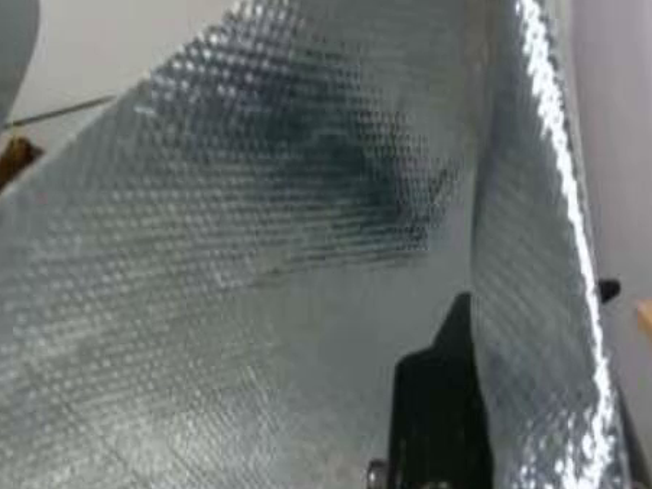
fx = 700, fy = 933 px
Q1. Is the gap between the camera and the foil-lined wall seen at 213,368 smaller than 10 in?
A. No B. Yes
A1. B

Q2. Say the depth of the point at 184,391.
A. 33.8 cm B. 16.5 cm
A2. B

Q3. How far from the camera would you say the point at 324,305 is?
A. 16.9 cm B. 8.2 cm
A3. A

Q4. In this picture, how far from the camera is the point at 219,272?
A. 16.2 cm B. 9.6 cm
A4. A

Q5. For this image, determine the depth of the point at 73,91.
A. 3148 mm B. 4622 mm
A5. A

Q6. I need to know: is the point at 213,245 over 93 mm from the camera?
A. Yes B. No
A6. A

